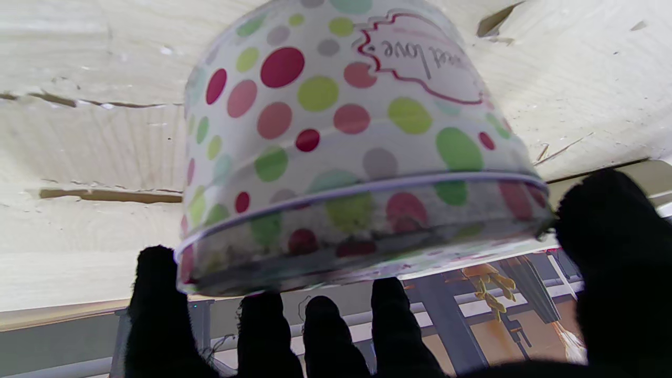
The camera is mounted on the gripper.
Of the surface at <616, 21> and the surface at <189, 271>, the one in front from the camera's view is the surface at <189, 271>.
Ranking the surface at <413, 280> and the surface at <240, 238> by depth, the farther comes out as the surface at <413, 280>.
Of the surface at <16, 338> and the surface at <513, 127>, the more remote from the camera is the surface at <16, 338>.
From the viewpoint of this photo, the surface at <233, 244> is 2.5 inches away.
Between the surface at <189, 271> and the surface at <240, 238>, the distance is 0.8 inches.
